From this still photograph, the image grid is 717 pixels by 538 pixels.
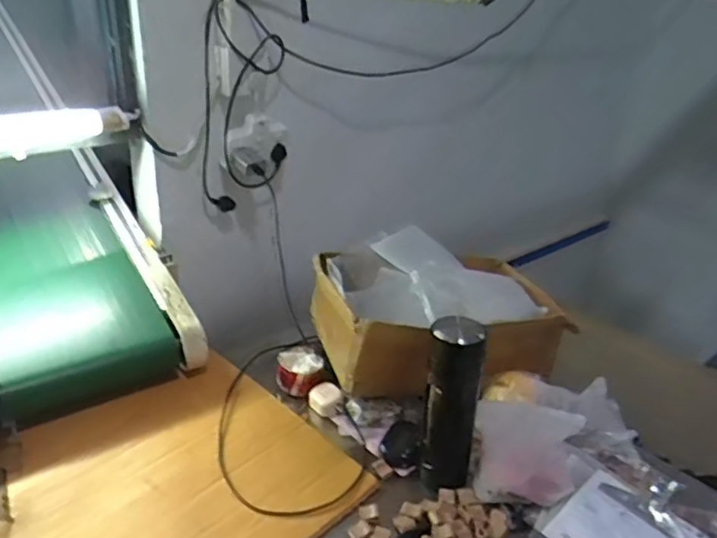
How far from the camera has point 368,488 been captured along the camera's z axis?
2.711 ft

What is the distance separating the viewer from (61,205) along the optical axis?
1220 mm

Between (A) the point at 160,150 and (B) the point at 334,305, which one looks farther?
(A) the point at 160,150

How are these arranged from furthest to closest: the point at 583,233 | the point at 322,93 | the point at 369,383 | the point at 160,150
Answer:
the point at 583,233 > the point at 322,93 > the point at 160,150 > the point at 369,383

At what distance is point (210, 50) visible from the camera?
1.120 meters

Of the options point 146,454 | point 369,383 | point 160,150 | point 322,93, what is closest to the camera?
point 146,454

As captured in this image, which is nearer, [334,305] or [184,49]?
[334,305]

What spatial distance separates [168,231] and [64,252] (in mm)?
193

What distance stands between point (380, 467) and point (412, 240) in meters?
0.427

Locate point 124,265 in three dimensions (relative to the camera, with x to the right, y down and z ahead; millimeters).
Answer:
(-407, -6, 1067)

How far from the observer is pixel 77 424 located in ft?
2.820

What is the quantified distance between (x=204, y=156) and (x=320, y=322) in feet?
1.338

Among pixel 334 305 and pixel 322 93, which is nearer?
pixel 334 305

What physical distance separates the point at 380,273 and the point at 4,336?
0.605m

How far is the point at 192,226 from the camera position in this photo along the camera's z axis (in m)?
1.219

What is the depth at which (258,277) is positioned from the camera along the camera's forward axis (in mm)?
1309

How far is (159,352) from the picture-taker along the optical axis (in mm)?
940

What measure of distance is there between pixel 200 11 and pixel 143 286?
50.0 centimetres

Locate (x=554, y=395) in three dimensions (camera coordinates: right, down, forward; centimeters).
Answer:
(29.4, 19.0, 92.0)

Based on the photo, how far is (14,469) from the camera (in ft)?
2.606

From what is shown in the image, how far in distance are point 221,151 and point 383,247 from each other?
371 mm

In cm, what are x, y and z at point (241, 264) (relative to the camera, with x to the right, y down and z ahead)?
(-24.8, -0.9, 129.2)

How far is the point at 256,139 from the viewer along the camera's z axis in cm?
121.1
